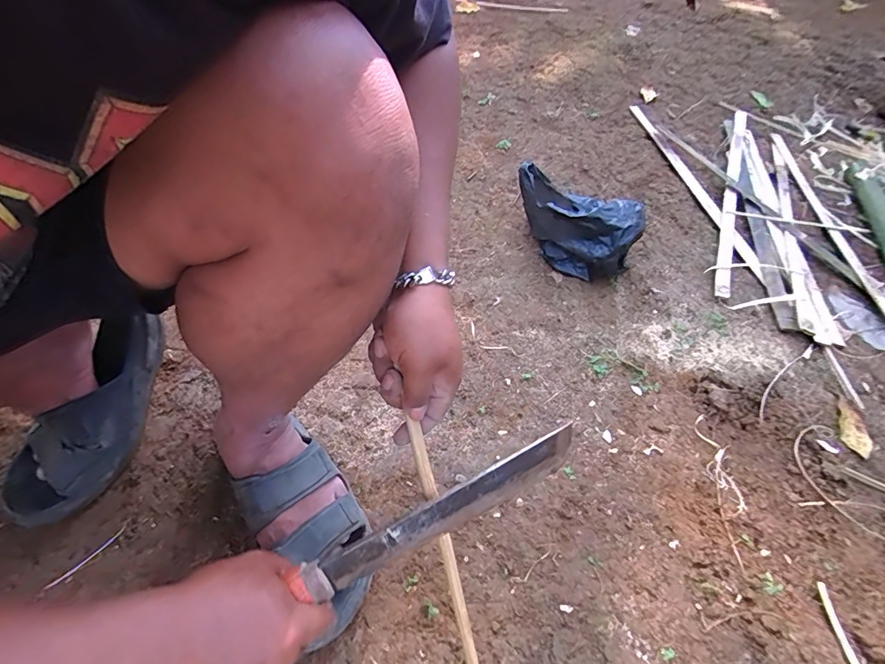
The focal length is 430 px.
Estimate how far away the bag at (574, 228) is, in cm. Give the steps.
Edge pixels: (518, 181), (644, 228)
Actual size ≈ 24.1 cm
Apparent size = √((644 − 518)² + (228 − 181)²) = 134 px
Depth = focal length × actual size ÷ apparent size = 430 × 24.1 ÷ 134 = 77.3 cm
